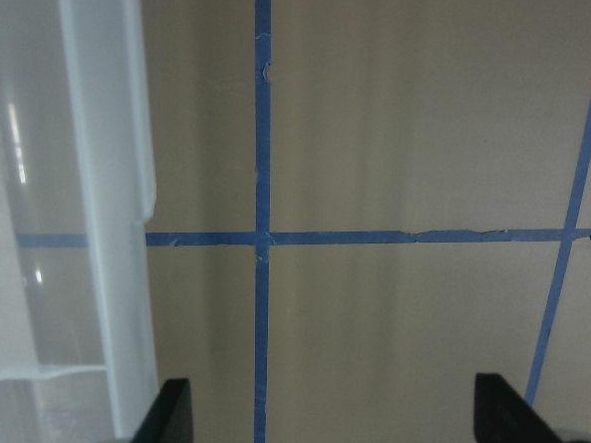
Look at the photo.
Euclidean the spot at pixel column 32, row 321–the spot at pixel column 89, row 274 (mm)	57
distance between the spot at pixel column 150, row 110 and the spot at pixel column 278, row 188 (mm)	98
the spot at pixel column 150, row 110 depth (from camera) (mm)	298
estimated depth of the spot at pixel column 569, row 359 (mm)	409
